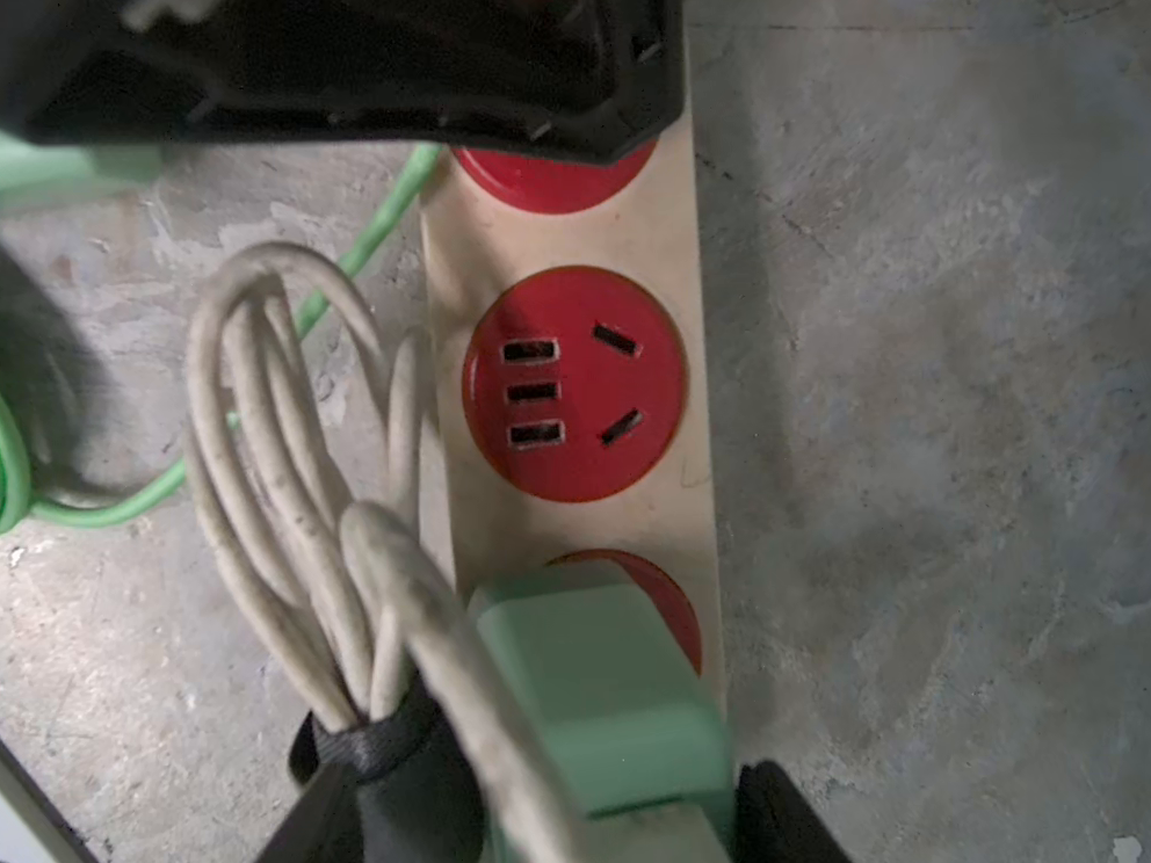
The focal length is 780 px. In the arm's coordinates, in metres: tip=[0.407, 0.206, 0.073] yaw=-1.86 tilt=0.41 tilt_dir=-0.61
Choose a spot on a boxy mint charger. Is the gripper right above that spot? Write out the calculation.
Boxy mint charger: at (598, 702)
Spot straight below the gripper: (486, 601)
Offset right in the image ≈ 0.005 m
Offset up in the image ≈ 0.018 m, ignoring height (the point only appears below the landing spot because of the viewpoint)
Image right, in the arm's axes = (cos(yaw), sin(yaw)) = (cos(-1.86), sin(-1.86)) = (-0.285, -0.958)
Image up, in the arm's axes = (-sin(yaw), cos(yaw)) = (0.958, -0.285)
Move = offset right * image right + offset up * image up = 0.005 * (-0.285, -0.958) + 0.018 * (0.958, -0.285) = (0.016, -0.010) m
New position = tip + move = (0.407, 0.206) + (0.016, -0.010) = (0.423, 0.196) m
Length of the move = sqrt(0.016^2 + (-0.010)^2) = 0.019 m
Lined up (within 0.02 m)? 0.019 < 0.02, so yes
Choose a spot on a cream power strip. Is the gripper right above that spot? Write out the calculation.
Cream power strip: at (569, 238)
Spot straight below the gripper: (486, 601)
Offset right in the image ≈ 0.010 m
Offset up in the image ≈ 0.068 m
Image right, in the arm's axes = (cos(yaw), sin(yaw)) = (cos(-1.86), sin(-1.86)) = (-0.285, -0.958)
Image up, in the arm's axes = (-sin(yaw), cos(yaw)) = (0.958, -0.285)
Move = offset right * image right + offset up * image up = 0.010 * (-0.285, -0.958) + 0.068 * (0.958, -0.285) = (0.062, -0.029) m
New position = tip + move = (0.407, 0.206) + (0.062, -0.029) = (0.469, 0.177) m
Length of the move = sqrt(0.062^2 + (-0.029)^2) = 0.068 m
Lined up (within 0.02 m)? 0.068 >= 0.02, so no
